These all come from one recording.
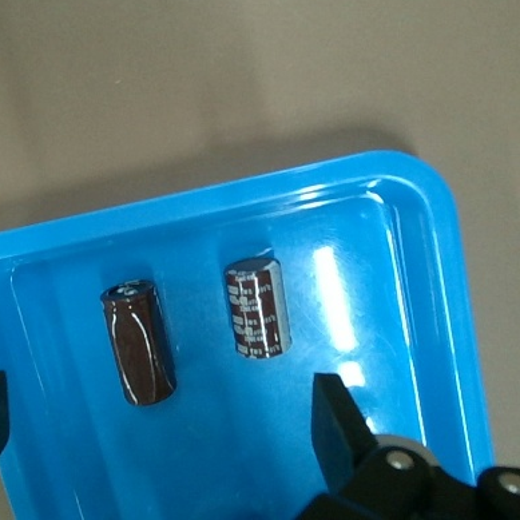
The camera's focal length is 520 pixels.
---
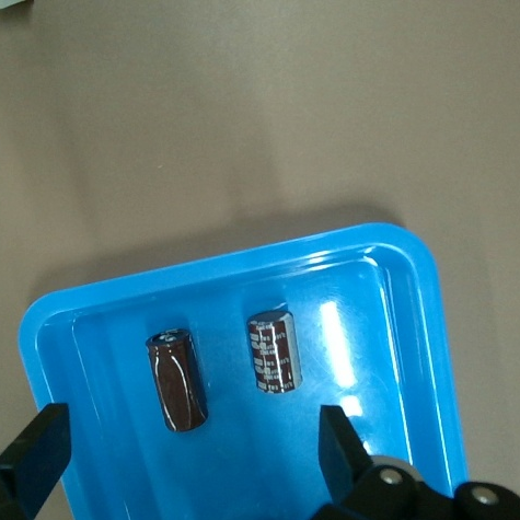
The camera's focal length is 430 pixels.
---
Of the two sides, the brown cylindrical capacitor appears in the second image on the left.
